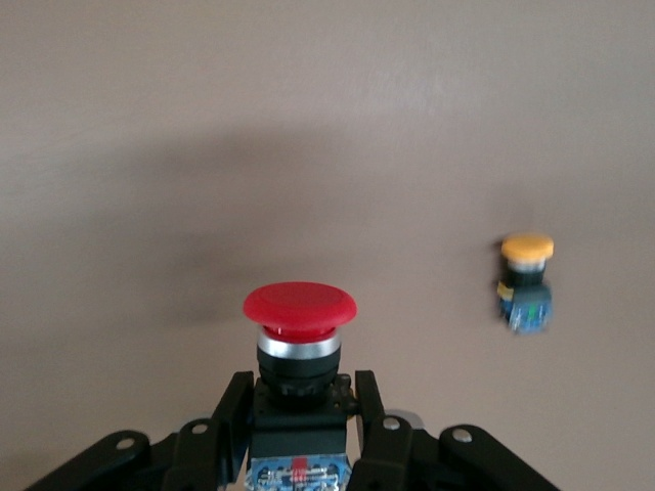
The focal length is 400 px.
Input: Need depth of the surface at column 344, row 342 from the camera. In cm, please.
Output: 36.2 centimetres.
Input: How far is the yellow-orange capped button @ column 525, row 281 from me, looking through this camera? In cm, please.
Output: 32.4 centimetres.
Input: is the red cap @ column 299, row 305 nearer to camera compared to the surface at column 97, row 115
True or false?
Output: True.
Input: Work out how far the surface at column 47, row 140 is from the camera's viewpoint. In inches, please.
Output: 11.9 inches.
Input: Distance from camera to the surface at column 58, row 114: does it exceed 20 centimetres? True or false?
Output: True.
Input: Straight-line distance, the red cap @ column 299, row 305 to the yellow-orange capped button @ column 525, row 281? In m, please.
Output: 0.254 metres.
